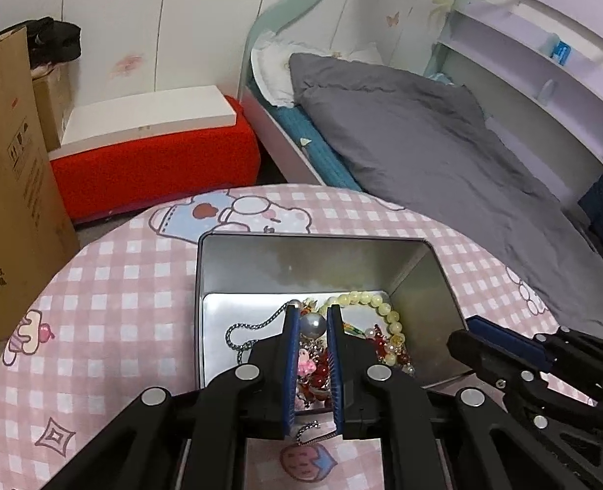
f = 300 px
Q: camera to the white lid @ (x=155, y=111) distance pls
(A) 91.2 cm (B) 147.9 cm (C) 56.2 cm
A: A
Q: Find the distance between the grey pearl @ (x=313, y=326) and the camera.
(A) 40.9 cm (B) 12.6 cm (C) 73.4 cm (D) 22.7 cm
A: B
Q: Are the camera and the silver metal tin @ (x=296, y=255) separated by more than 40 cm?
(A) Yes (B) No
A: B
